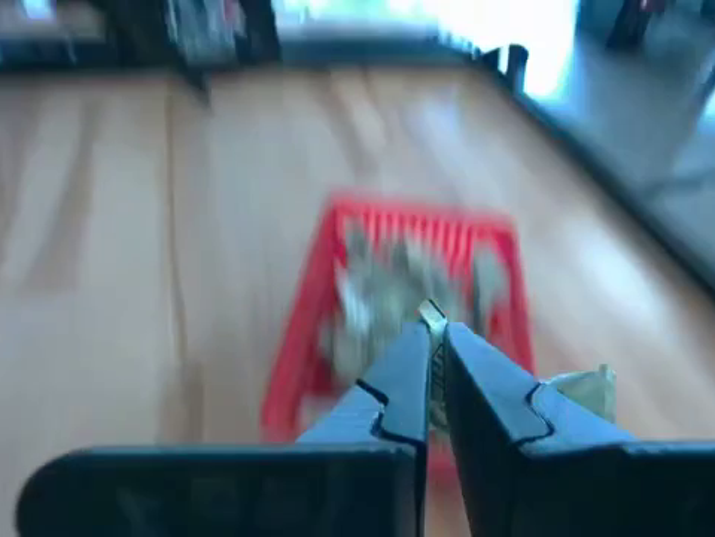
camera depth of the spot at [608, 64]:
282 cm.
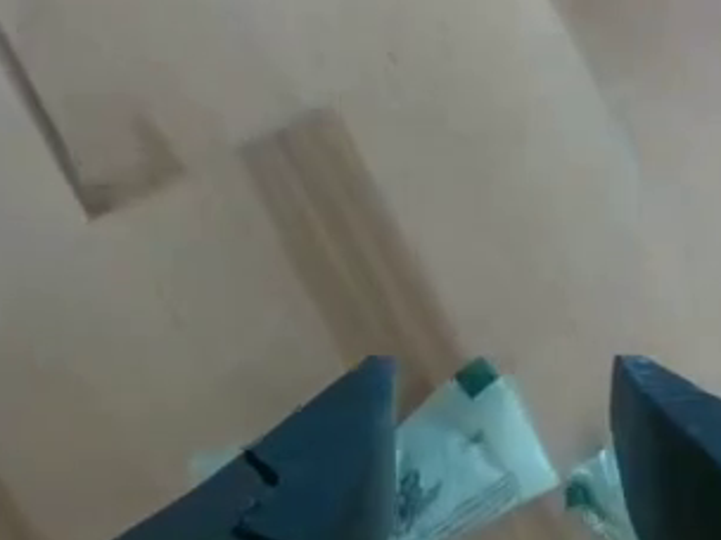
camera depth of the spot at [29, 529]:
13 cm.
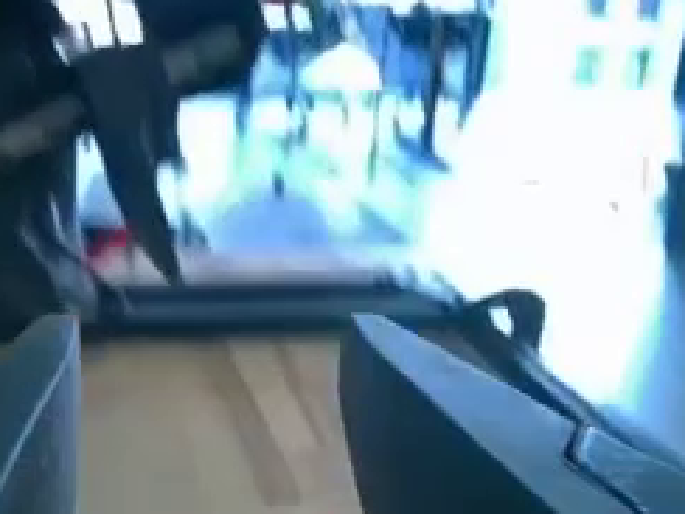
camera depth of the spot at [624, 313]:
311 cm.
